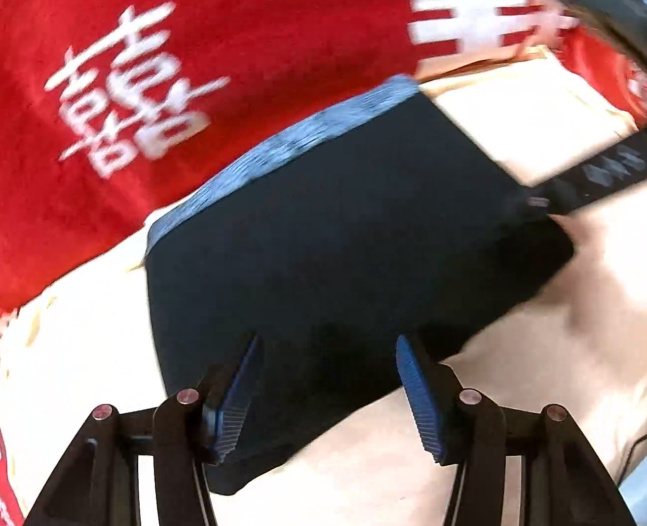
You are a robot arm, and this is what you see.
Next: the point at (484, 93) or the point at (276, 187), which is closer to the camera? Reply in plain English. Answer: The point at (276, 187) is closer.
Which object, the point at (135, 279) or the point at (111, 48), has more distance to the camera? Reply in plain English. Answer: The point at (135, 279) is the farther one.
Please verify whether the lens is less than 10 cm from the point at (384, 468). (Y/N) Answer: N
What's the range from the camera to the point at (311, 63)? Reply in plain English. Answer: About 23.3 cm.
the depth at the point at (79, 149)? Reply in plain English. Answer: It's 21.4 cm away.
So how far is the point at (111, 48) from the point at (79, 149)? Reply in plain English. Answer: Approximately 10.6 cm.
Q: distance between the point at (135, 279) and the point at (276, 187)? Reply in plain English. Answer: That's roughly 21.4 cm.
